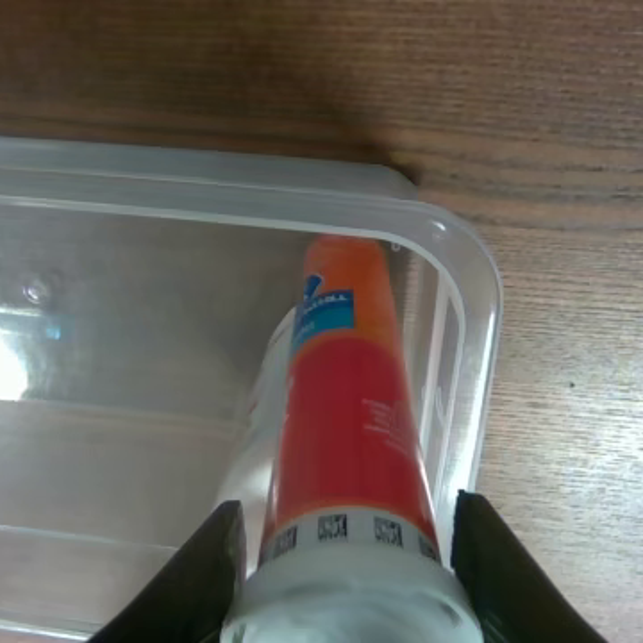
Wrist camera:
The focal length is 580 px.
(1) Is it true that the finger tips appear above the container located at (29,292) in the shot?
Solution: no
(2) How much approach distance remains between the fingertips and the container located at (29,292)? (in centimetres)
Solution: 14.6 cm
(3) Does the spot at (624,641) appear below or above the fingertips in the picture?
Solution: below
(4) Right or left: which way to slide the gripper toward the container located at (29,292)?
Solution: left
